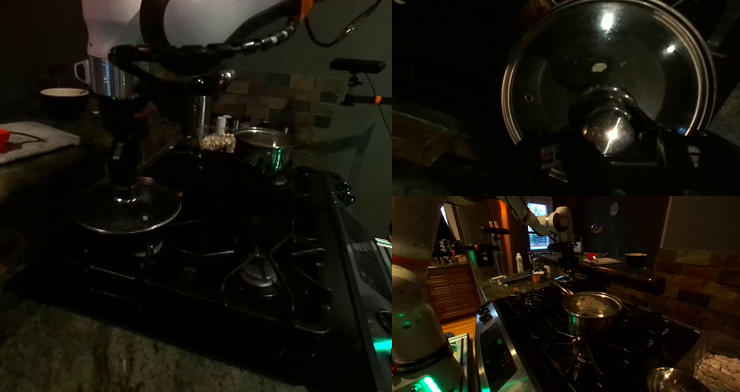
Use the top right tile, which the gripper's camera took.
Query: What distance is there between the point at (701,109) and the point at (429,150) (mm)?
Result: 347 mm.
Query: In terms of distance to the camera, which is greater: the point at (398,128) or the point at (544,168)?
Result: The point at (398,128).
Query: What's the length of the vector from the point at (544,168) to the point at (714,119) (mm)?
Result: 285 mm.
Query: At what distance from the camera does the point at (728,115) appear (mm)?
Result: 286 mm.
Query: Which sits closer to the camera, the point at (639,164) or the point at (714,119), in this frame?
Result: The point at (639,164).
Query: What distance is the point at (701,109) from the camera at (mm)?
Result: 178 mm.
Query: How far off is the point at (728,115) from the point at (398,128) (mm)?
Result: 495 mm.
